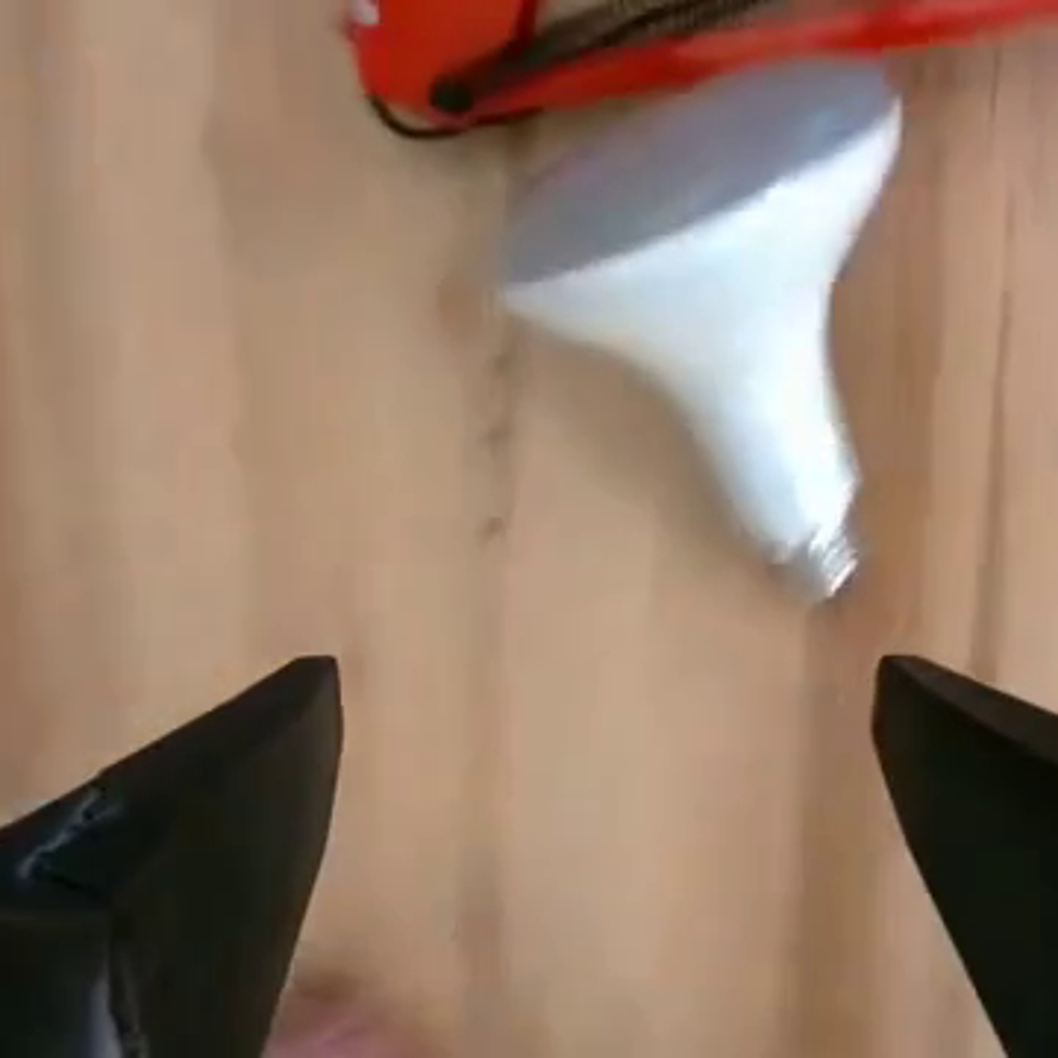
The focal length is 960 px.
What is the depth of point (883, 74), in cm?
23.4
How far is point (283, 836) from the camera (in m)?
0.087
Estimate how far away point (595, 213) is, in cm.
18.2
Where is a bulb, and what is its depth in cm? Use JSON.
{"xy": [686, 230], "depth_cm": 16.9}
